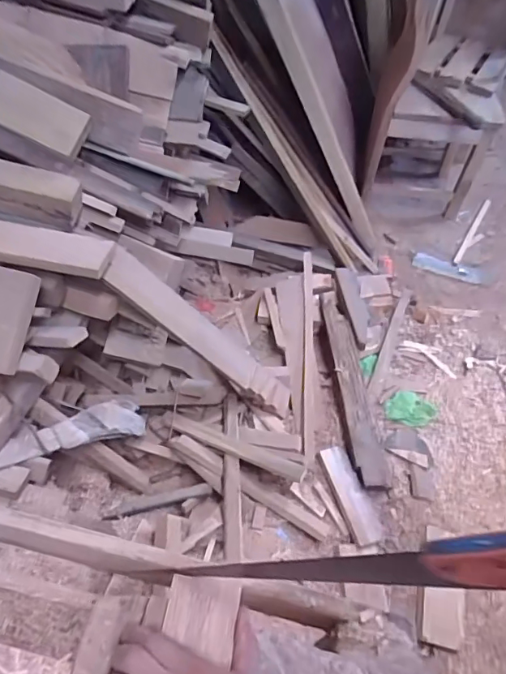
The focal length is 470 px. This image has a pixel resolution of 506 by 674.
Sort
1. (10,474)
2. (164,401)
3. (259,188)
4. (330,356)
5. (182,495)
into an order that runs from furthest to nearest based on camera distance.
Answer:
(259,188)
(330,356)
(164,401)
(182,495)
(10,474)

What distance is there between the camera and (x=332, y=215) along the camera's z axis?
1.838 meters

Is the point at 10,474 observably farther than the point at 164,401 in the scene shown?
No

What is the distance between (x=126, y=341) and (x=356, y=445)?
27.24 inches

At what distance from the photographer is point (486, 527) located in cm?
129.9

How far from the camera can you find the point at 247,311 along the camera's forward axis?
5.480ft

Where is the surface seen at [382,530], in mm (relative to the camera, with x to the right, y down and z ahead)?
(328, 494, 1206)

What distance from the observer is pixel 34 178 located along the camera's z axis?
0.930 metres

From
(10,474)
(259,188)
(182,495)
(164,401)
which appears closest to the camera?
(10,474)

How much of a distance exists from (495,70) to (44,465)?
101.85 inches

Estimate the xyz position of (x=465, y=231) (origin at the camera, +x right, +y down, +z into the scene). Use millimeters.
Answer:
(1028, -513, 2303)

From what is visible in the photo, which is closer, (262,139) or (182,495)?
(182,495)

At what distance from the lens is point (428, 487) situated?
1.316 meters

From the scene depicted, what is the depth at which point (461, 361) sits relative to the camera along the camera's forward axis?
170.2 centimetres

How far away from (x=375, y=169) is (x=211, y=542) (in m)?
2.094

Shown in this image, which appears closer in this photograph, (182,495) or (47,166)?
(47,166)

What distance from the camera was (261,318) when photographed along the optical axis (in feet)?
5.185

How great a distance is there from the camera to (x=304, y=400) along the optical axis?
4.607 feet

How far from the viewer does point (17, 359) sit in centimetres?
84.2

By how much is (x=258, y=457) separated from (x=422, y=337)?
0.886 metres

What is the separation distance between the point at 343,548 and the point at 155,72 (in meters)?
1.257

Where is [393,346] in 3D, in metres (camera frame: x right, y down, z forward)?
(0.487, 0.033, 1.640)

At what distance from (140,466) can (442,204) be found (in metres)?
1.872
